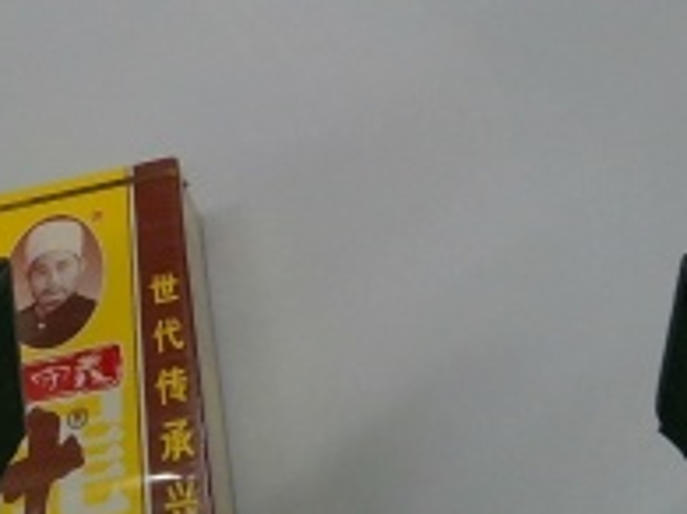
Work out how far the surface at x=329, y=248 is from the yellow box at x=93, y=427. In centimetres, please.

roughly 7.1 cm

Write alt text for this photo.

A yellow and brown package with Chinese lettering and an oval portrait lies on a pale grey surface between dark gripper tips.

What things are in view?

A printed package, dark gripper tips, a pale grey surface

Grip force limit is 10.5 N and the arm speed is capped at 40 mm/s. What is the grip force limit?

The grip force limit is 10.5 N.

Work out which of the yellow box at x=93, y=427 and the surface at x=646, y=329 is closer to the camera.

the yellow box at x=93, y=427

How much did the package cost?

Can't tell from the photo

